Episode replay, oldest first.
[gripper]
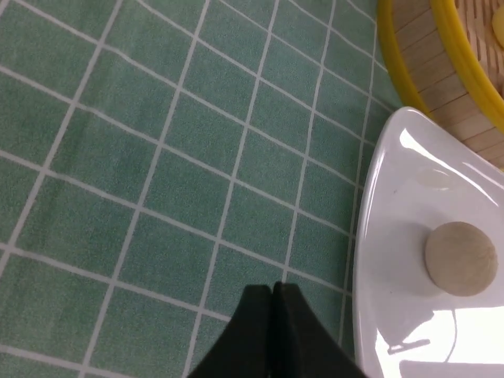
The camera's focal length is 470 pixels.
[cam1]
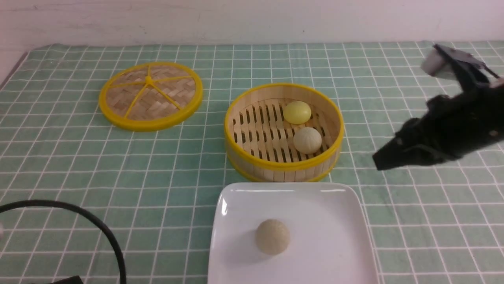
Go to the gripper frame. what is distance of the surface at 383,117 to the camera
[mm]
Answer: approx. 381 mm
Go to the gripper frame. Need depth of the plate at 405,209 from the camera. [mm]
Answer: approx. 357 mm
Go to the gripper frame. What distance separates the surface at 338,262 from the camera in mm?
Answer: approx. 311 mm
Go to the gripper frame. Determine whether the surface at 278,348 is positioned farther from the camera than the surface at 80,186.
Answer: no
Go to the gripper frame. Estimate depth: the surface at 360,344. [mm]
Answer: approx. 279 mm
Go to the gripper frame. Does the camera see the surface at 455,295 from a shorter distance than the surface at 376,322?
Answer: no
